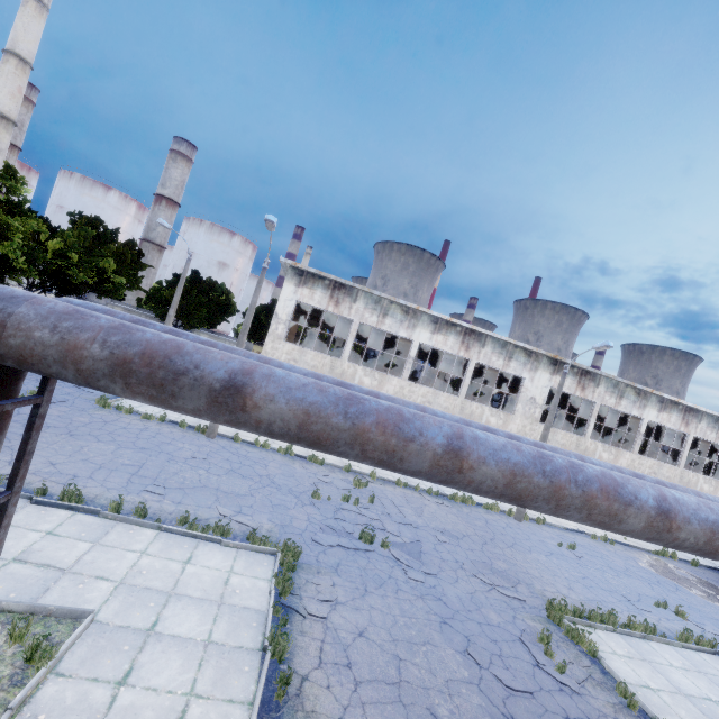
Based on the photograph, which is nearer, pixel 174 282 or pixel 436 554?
pixel 436 554

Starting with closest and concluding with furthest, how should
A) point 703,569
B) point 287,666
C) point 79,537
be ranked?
point 287,666, point 79,537, point 703,569

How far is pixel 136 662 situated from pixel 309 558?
15.9 ft

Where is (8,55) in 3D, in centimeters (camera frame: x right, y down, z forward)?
(-3549, -3072, 3634)

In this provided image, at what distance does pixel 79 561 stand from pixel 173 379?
24.8ft

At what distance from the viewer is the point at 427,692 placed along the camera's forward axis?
272 inches

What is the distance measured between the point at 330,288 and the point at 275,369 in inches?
773

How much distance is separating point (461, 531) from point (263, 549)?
9.42 meters

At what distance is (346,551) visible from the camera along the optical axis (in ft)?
36.2

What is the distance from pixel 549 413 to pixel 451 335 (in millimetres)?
7374

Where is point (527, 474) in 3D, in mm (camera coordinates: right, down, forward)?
(1478, 1013, 3164)

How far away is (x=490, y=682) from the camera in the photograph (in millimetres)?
7672

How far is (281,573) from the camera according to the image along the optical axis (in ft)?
29.6

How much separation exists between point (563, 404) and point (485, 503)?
3143cm

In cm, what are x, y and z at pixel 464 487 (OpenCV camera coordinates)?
(93, 112, 317)

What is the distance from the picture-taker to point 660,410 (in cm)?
2598

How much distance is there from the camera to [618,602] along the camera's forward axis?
44.4 ft

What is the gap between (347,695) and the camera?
6.32 metres

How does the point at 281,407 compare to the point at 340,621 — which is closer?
the point at 281,407

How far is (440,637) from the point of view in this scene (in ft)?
28.1

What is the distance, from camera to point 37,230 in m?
22.7

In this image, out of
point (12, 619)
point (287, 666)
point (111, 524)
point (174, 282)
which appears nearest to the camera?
point (12, 619)

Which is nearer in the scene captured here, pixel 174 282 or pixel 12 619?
pixel 12 619
